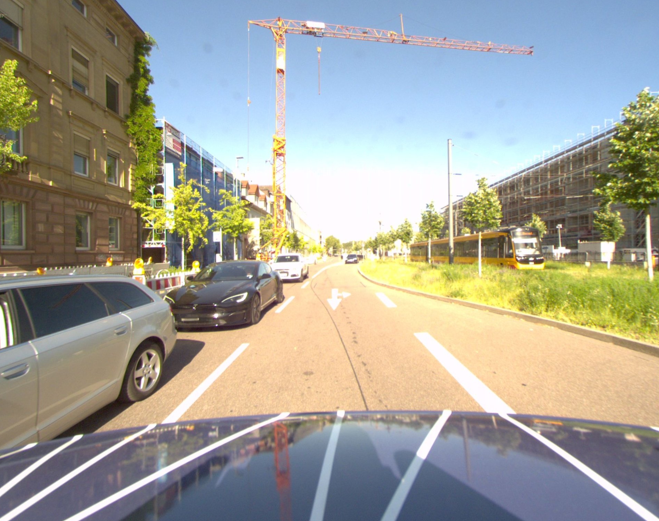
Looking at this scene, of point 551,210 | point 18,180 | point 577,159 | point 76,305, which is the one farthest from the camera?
point 551,210

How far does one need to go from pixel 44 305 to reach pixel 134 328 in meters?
0.92

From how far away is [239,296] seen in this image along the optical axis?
685cm

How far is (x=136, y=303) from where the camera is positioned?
388 centimetres

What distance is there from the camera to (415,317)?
7819 millimetres

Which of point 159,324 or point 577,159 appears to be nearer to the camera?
point 159,324

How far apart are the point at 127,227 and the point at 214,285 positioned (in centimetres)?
1423

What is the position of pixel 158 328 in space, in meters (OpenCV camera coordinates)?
(-2.08, 0.83, 3.97)

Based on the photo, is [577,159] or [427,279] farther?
[577,159]

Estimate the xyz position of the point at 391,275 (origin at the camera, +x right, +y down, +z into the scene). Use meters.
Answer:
(3.12, 0.73, 15.42)

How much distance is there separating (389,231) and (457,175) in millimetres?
24798

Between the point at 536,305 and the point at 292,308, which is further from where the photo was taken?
the point at 292,308

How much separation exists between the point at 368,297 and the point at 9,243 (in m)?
13.9

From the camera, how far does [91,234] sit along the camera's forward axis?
1609cm

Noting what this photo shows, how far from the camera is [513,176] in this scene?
246ft

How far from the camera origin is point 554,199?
6153 cm

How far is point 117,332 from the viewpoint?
11.0 ft

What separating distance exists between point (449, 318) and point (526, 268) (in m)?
18.3

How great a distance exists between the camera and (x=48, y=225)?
1358 centimetres

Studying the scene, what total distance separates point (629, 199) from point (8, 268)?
19.9 m

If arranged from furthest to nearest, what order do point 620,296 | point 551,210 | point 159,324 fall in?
1. point 551,210
2. point 620,296
3. point 159,324

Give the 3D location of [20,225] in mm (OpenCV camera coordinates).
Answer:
(-11896, -1380, 12646)

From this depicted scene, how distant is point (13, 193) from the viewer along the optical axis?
12153 millimetres
